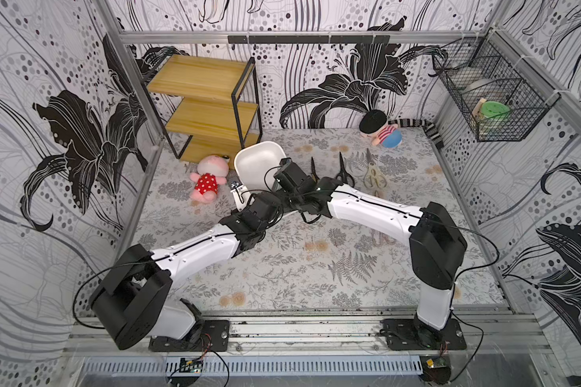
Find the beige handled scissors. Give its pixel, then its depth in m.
(372, 178), 1.067 m
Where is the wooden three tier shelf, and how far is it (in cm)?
(202, 107), 106.8 cm
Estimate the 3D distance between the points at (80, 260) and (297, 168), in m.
0.66
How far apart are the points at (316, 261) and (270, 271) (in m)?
0.14
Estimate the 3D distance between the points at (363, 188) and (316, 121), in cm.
36.8
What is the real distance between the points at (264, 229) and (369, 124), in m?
0.69
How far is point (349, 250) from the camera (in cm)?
90.3
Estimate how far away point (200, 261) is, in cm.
52.8
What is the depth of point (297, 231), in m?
0.94
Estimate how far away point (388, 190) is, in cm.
104.0
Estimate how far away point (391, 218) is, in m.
0.52
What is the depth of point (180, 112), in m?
1.07
